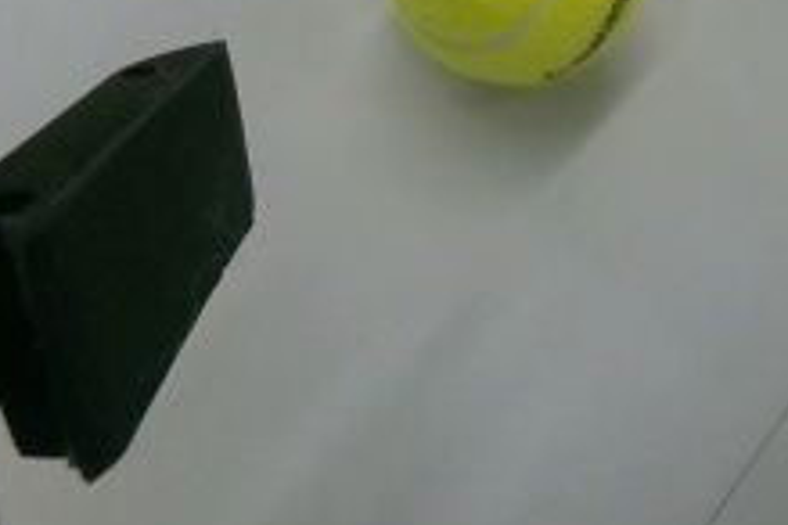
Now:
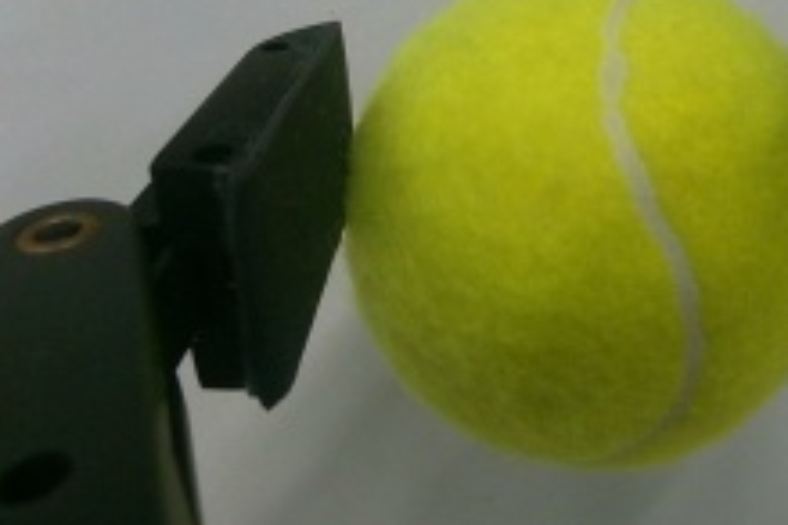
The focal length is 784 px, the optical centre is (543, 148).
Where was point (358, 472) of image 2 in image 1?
[354, 158]
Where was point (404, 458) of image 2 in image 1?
[388, 151]
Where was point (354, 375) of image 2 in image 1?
[353, 99]
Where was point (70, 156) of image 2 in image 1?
out of view
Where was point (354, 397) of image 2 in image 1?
[353, 112]
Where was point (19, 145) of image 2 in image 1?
out of view
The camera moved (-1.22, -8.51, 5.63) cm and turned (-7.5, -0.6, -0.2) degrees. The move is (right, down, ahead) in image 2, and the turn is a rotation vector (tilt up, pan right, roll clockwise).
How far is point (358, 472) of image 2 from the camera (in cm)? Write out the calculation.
Match in image 1: (354, 158)
Lens distortion: small
Without the rotation = (354, 158) rotated by (7.5, 0.6, 0.2) degrees = (362, 54)
Parallax in y = 54 - 472 = -418 px
Pixels from centre = 54 - 148 = -94 px
Depth = (focal length × move down - pixels from centre × move ahead) / parallax = (784 × (-8.51) - (-94) × 5.63) / (-418) = (-6671.84 - (-529.22)) / (-418) = -6142.62 / (-418) = 14.7 cm
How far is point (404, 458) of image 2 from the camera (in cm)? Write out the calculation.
Match in image 1: (388, 151)
Lens distortion: small
Without the rotation = (388, 151) rotated by (7.5, 0.6, 0.2) degrees = (395, 47)
Parallax in y = 47 - 458 = -411 px
Pixels from centre = 47 - 148 = -101 px
Depth = (focal length × move down - pixels from centre × move ahead) / parallax = (784 × (-8.51) - (-101) × 5.63) / (-411) = (-6671.84 - (-568.63)) / (-411) = -6103.21 / (-411) = 14.8 cm
